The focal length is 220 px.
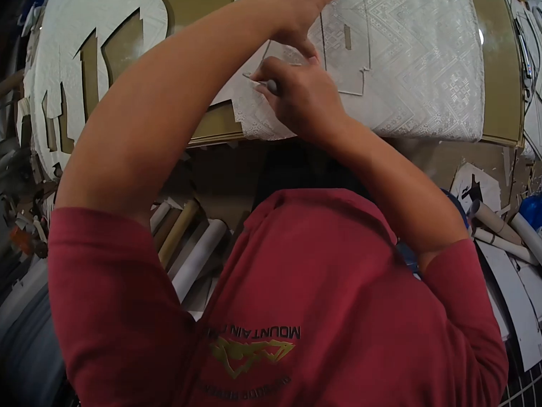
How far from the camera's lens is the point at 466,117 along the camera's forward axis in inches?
8.93

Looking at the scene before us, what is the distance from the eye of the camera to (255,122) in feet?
1.08

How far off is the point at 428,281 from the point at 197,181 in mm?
1484

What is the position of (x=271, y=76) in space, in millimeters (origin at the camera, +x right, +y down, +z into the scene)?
(-2, -138, 210)

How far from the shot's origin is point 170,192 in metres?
1.63

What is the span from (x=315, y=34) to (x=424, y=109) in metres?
0.20

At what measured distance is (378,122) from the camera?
28.1cm

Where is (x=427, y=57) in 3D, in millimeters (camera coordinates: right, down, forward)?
(234, -224, 212)

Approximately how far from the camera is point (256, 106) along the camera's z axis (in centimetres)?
31.8

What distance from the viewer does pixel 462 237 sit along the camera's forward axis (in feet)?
0.64

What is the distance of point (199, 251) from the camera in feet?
4.71

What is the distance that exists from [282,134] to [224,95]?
118 mm

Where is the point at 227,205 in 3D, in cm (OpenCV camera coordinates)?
(-32.0, 1.6, 158.7)

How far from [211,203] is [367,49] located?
1.48 meters

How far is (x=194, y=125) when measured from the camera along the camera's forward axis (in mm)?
162

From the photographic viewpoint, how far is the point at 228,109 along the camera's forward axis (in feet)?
1.08
